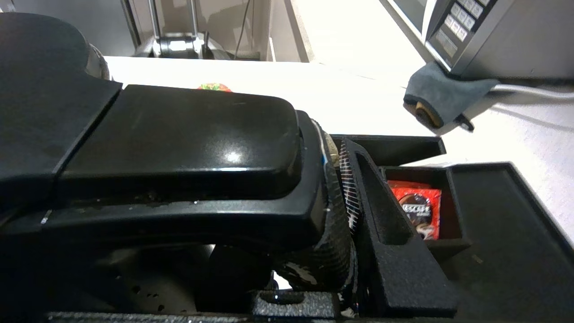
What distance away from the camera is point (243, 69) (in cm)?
51.2

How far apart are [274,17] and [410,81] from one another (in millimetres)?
895

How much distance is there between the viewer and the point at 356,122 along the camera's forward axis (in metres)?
0.461

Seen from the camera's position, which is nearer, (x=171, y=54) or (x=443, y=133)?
(x=443, y=133)

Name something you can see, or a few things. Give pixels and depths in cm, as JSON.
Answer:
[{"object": "red sachet", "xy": [415, 207], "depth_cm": 32.4}]

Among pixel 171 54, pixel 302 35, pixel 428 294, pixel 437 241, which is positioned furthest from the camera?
pixel 171 54

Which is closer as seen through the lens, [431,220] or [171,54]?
[431,220]

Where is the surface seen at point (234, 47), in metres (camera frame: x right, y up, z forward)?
(-0.318, 0.664, 1.665)

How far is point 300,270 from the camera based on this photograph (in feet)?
0.222

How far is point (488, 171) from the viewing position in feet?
1.406

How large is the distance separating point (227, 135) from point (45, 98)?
1.61 inches

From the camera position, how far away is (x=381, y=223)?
0.082 m

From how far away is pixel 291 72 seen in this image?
521mm

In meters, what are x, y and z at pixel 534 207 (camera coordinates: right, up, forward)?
(0.337, -0.062, 0.395)

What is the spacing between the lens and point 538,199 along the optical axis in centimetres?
39.8

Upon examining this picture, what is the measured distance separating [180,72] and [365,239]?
1.605ft

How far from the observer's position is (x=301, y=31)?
659 mm

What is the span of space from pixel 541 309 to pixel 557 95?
439 mm
